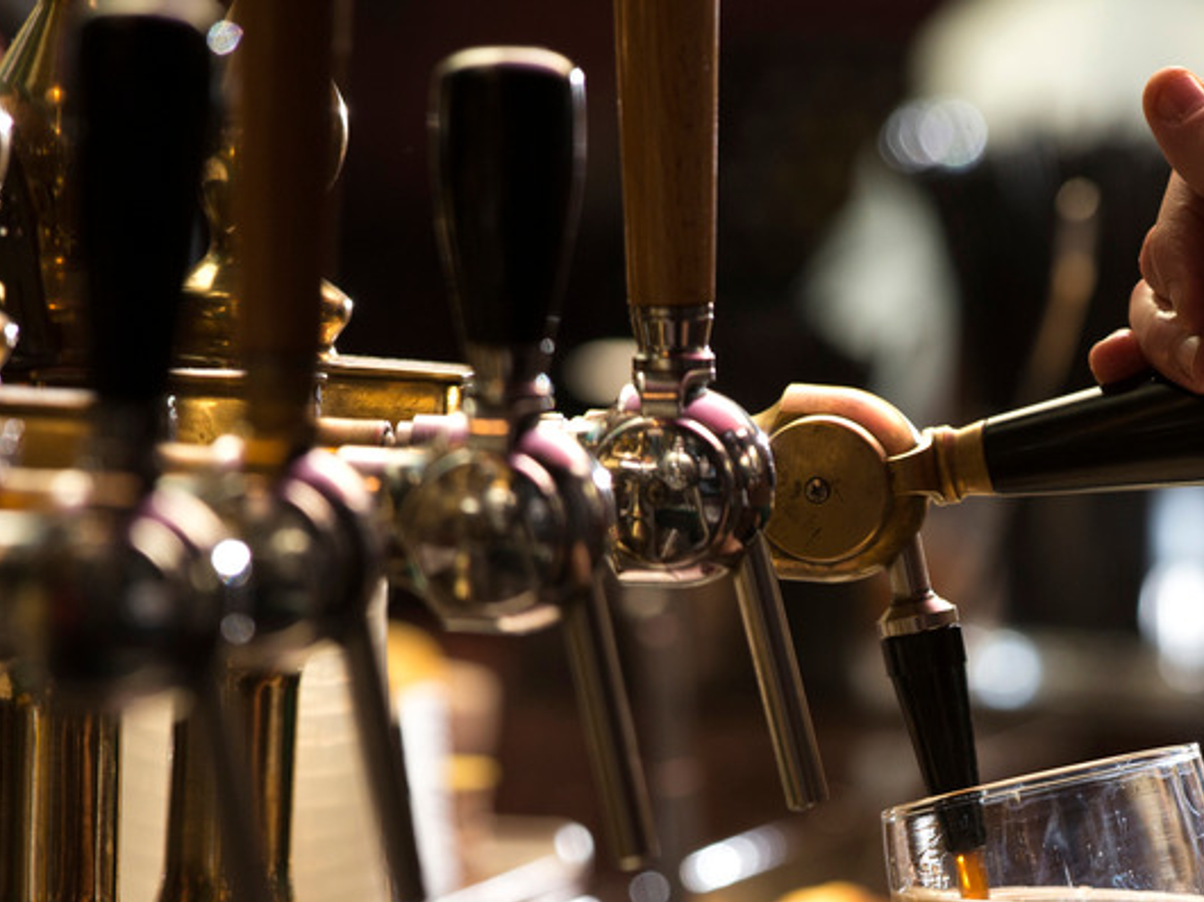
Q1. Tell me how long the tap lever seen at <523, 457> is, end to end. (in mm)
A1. About 186 mm.

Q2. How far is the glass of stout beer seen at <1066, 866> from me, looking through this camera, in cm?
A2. It's 87.8 cm away.

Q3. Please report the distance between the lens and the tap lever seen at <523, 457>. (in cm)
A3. 68.5 cm, roughly.

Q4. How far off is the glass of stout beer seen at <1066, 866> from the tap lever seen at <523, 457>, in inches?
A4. It's about 10.6 in.

